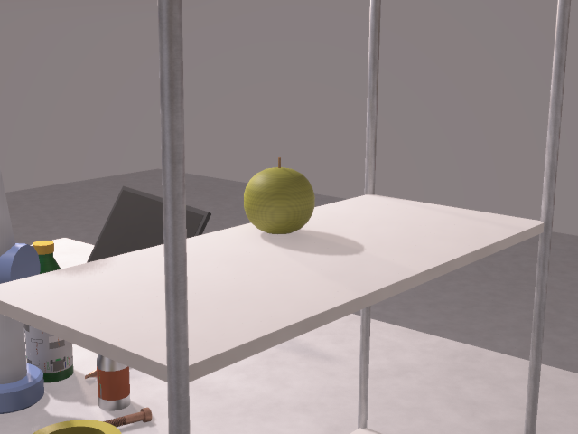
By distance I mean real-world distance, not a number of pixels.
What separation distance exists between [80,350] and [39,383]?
19.2 cm

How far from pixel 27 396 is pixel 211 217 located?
14.354ft

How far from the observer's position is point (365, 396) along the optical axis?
1029 mm

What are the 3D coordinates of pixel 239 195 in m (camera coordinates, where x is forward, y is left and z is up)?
(6.213, 0.376, 0.162)

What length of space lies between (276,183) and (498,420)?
540 millimetres

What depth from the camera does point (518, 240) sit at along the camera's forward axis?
792mm

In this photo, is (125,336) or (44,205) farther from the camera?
(44,205)

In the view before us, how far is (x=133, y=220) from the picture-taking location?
1639 millimetres

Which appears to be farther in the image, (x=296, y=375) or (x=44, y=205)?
(x=44, y=205)

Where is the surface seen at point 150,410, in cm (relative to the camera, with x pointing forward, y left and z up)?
(106.8, 18.2, -25.3)

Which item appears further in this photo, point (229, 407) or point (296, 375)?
point (296, 375)

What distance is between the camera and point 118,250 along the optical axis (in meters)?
1.631

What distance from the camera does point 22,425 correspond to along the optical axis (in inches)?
41.72

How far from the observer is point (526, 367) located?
4.136ft

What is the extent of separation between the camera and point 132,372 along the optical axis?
4.036ft

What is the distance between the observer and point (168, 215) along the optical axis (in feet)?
1.426

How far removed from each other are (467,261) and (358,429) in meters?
0.400
